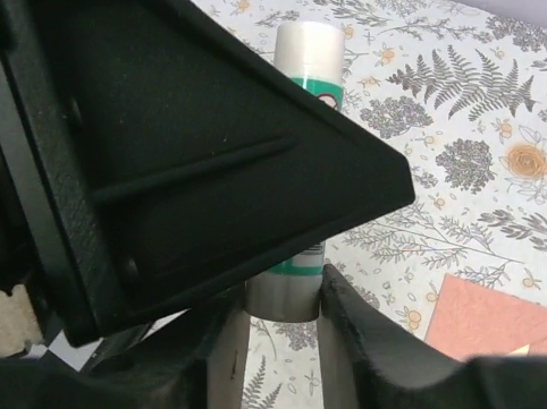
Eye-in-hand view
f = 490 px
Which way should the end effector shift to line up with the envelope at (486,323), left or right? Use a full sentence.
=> Compared with the jaws, the envelope at (486,323) is off to the right.
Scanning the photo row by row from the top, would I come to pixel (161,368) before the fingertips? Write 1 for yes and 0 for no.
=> 0.
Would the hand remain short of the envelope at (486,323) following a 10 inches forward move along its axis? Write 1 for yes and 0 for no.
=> 0
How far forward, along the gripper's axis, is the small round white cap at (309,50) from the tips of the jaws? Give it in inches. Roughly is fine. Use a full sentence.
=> To be level with the small round white cap at (309,50), the gripper must still advance 1 inch.
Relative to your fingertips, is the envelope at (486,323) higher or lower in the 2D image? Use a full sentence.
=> In the 2D image, the envelope at (486,323) appears lower than the fingertips.
